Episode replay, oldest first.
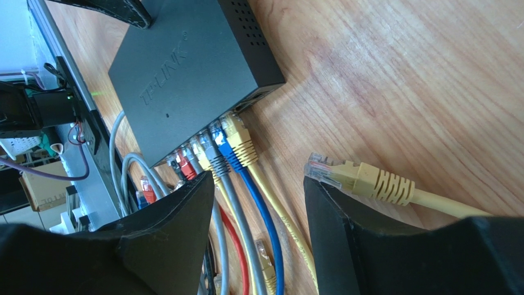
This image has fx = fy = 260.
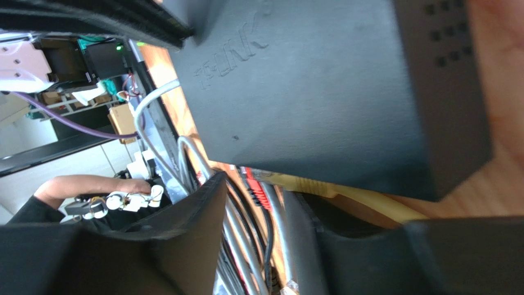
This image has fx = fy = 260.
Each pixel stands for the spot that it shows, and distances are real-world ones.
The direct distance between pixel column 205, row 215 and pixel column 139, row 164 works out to 43 inches.
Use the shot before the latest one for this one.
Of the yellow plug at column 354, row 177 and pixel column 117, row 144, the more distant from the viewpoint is pixel column 117, row 144.
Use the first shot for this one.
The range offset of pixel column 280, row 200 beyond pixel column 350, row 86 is 2 inches.
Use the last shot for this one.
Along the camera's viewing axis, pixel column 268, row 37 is 3 inches out.
